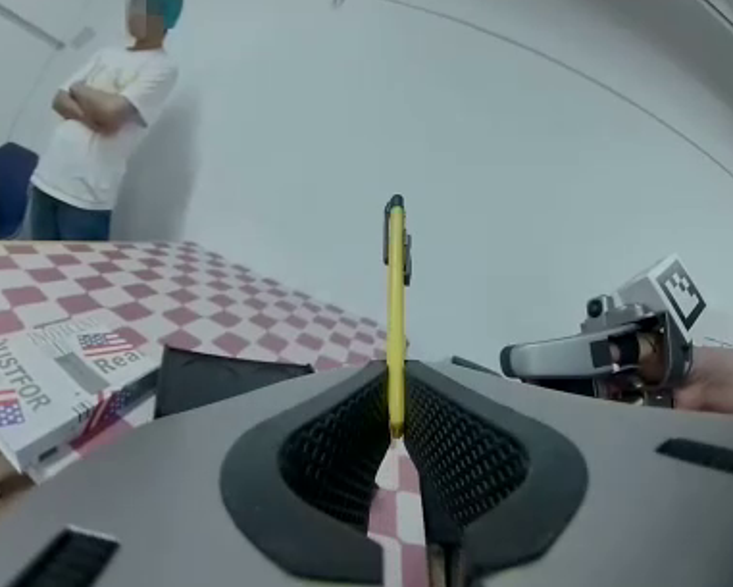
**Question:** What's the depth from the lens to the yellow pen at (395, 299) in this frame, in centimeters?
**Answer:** I'd estimate 12 cm.

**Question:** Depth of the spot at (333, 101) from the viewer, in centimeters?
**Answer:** Estimated at 102 cm.

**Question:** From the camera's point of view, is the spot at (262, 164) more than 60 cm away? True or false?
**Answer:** True

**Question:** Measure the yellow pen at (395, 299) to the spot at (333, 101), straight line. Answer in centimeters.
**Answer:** Looks like 120 cm.

